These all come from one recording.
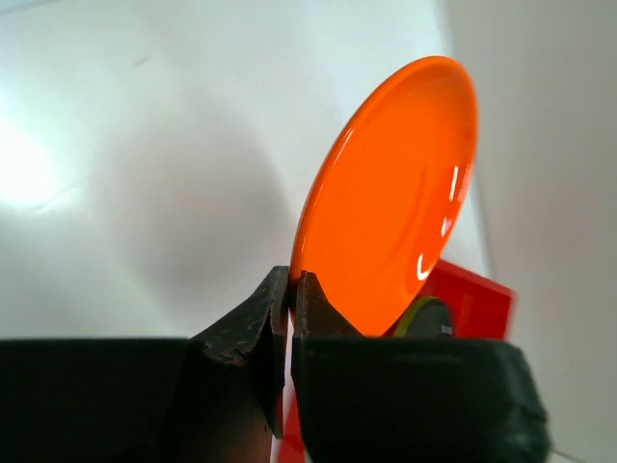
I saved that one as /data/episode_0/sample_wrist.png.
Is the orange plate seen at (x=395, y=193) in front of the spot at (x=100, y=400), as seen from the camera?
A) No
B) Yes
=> A
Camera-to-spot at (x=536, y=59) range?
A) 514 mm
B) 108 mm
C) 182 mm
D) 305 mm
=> A
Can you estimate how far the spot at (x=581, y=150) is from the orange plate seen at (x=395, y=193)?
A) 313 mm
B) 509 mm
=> B
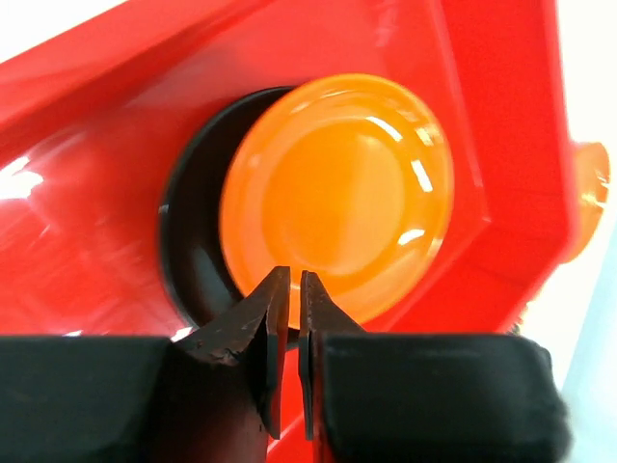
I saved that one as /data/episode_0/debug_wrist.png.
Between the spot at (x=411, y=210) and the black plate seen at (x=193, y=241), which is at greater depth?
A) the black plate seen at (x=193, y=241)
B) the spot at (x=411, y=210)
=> B
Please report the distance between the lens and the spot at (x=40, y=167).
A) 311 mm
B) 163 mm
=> B
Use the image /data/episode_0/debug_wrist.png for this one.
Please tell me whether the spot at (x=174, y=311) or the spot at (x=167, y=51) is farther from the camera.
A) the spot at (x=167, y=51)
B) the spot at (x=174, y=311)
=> B
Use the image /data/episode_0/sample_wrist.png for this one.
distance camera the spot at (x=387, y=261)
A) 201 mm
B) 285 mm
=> A
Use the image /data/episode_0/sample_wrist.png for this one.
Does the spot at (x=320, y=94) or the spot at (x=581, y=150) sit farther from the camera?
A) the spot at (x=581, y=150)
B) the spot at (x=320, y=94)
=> A
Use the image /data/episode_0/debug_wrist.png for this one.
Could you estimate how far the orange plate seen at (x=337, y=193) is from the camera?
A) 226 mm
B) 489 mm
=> A
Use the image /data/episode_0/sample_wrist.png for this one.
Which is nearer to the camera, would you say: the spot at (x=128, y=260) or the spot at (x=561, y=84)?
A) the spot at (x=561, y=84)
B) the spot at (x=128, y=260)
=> B
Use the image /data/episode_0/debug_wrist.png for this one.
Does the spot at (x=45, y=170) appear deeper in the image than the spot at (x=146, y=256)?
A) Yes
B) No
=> B
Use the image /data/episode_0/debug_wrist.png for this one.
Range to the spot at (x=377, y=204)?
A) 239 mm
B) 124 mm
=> A
